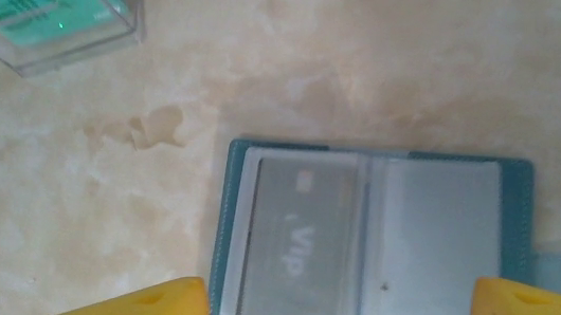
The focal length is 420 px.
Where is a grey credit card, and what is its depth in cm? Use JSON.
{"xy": [296, 284], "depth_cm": 20.5}
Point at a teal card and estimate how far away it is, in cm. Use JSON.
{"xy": [47, 2], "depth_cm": 26.1}
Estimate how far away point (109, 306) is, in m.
0.076
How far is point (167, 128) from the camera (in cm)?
25.7
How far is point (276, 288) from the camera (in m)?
0.207
